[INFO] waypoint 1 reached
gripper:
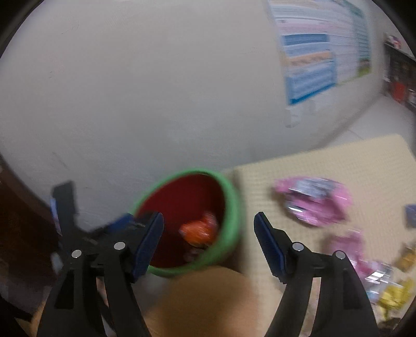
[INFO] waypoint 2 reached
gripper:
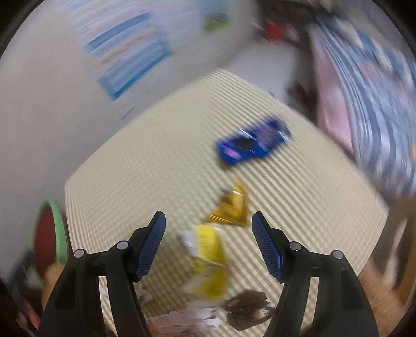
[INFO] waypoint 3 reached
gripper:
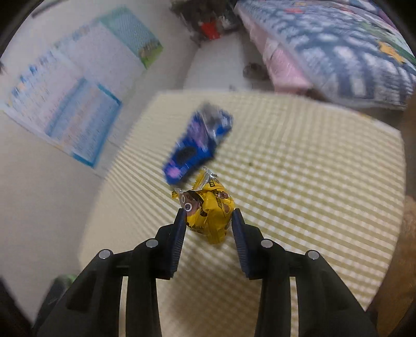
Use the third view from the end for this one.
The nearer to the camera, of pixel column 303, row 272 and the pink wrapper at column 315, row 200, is pixel column 303, row 272.
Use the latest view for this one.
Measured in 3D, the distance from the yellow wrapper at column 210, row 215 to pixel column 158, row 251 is 5.4 cm.
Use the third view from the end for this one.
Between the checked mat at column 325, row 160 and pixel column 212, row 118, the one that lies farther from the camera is pixel column 212, row 118.
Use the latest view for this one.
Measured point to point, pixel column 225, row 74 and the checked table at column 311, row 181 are 123.8 cm apart.
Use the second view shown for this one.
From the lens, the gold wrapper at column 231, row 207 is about 19.3 cm away.
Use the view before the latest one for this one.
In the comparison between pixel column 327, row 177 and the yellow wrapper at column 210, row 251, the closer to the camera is the yellow wrapper at column 210, row 251.
